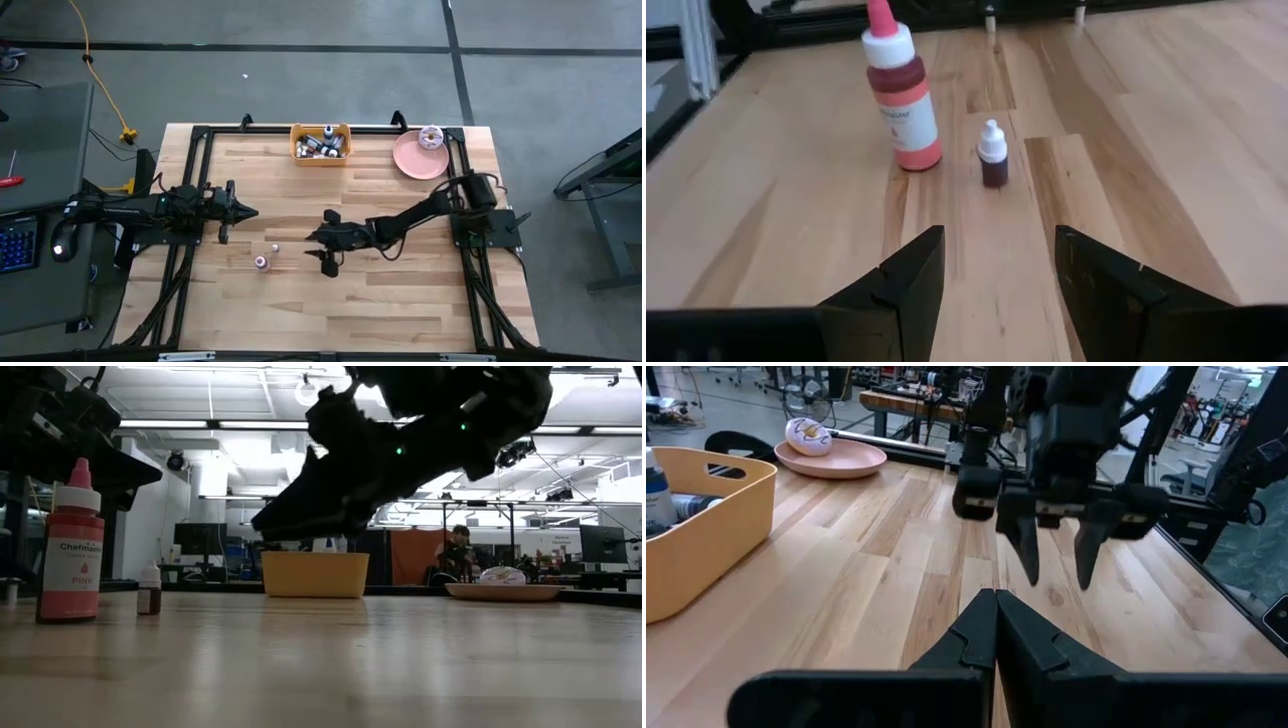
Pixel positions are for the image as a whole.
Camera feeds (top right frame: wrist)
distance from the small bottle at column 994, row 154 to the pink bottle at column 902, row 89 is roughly 7 cm
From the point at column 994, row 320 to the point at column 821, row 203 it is 14 cm.
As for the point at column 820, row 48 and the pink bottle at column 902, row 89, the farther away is the point at column 820, row 48.
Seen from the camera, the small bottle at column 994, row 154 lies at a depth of 20 cm.
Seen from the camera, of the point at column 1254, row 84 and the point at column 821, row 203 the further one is the point at column 1254, row 84.
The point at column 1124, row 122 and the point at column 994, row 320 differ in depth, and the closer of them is the point at column 994, row 320.
